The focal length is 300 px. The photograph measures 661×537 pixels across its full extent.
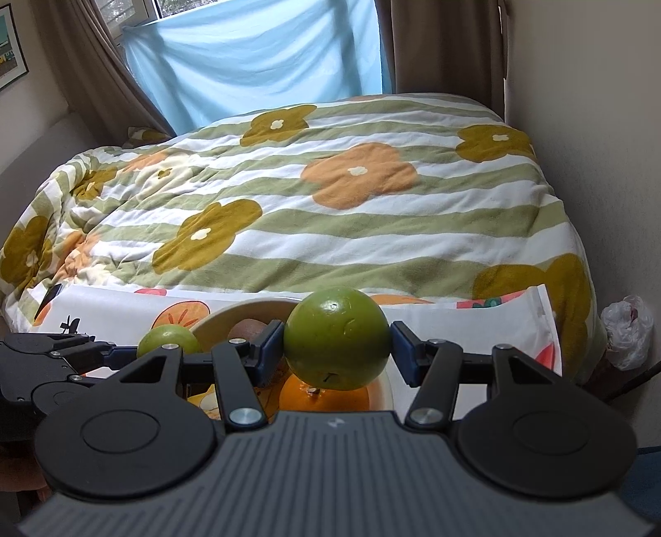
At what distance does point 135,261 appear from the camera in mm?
711

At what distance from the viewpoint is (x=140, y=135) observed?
1381 mm

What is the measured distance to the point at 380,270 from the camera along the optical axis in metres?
0.526

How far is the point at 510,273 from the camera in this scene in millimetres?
467

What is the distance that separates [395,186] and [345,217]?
0.482 ft

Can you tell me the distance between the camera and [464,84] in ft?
3.547

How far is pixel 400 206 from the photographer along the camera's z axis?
641 mm

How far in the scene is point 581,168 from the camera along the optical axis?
0.624m

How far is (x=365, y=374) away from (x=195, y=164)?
3.466ft

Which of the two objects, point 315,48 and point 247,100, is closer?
point 315,48

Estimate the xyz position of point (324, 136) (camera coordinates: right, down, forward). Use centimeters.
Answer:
(-3.0, -36.0, 90.2)

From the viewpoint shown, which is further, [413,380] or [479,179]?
[479,179]

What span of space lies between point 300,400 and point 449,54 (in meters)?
1.316

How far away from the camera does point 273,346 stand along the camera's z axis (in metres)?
0.116

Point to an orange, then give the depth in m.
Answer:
(324, 397), 0.176 m

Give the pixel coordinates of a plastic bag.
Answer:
(626, 331)

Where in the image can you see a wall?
[599, 124]

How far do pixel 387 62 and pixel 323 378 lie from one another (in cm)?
136.0

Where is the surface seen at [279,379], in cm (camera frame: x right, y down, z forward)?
(-4.3, 9.8, 22.2)

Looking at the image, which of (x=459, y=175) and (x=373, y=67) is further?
(x=373, y=67)

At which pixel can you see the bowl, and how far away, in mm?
(244,312), 260 mm
